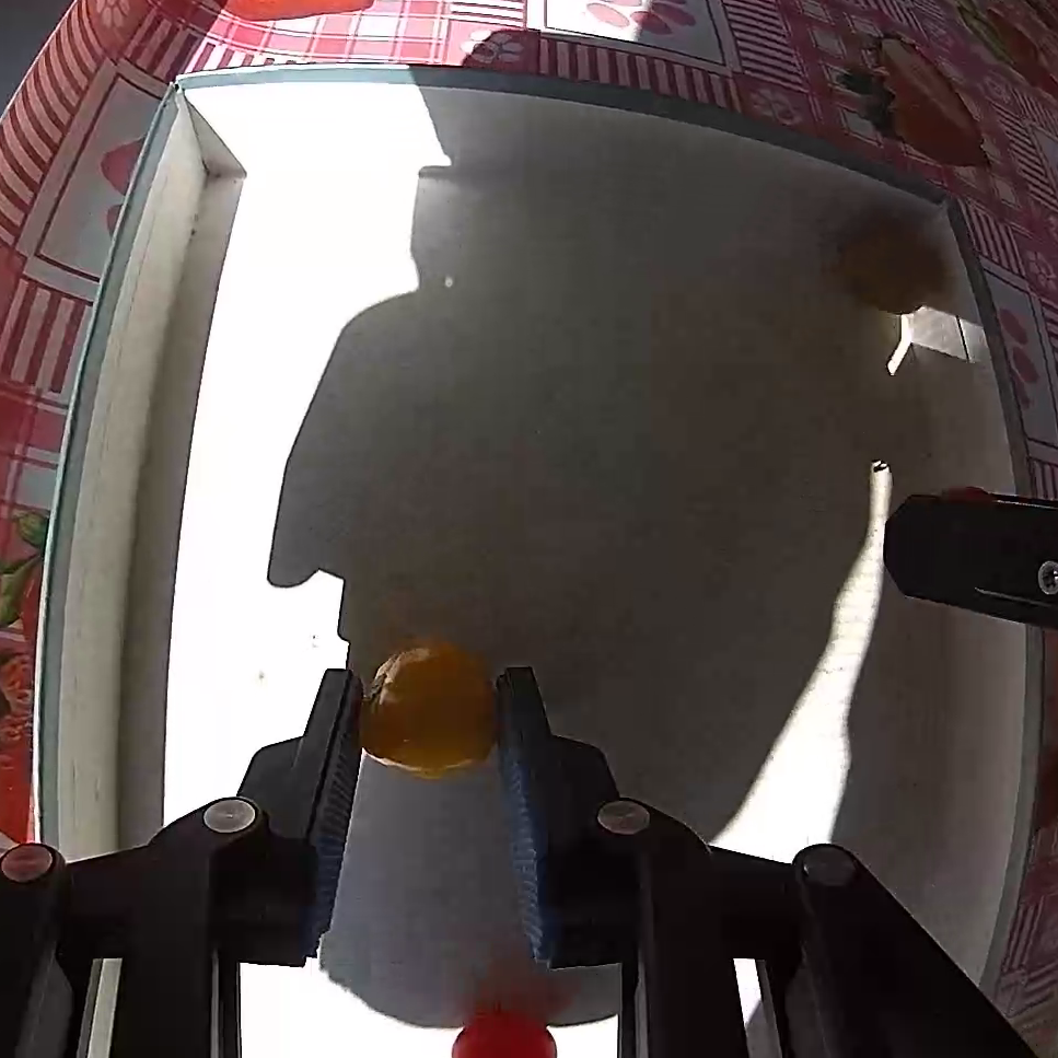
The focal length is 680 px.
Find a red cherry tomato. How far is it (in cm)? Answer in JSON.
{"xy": [506, 1054], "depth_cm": 10.3}
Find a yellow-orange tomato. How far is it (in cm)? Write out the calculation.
Position in the image: (432, 704)
Endpoints: (427, 642), (427, 777)
Apparent span = 777 - 642 = 135 px
Actual span ~ 2.4 cm
Distance = focal length * actual span / apparent span = 680 * 2.4 / 135 = 12.1 cm
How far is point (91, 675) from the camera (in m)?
0.118
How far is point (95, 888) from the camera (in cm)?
6.6
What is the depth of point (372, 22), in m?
0.180
